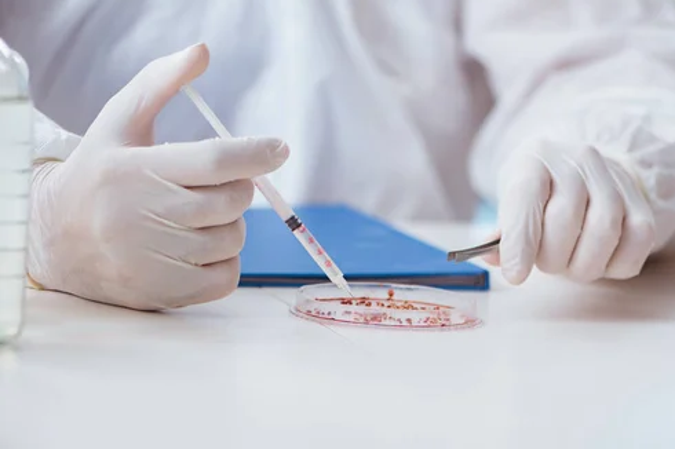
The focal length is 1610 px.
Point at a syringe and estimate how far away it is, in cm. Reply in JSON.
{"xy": [277, 201], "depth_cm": 77.8}
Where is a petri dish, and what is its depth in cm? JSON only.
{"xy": [387, 306], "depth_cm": 80.3}
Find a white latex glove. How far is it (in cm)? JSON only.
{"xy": [145, 203], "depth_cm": 74.8}
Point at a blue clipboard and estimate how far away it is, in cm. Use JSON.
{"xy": [347, 249], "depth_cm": 93.7}
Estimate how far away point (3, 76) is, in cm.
65.5
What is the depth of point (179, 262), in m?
0.756
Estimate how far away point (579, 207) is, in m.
0.847
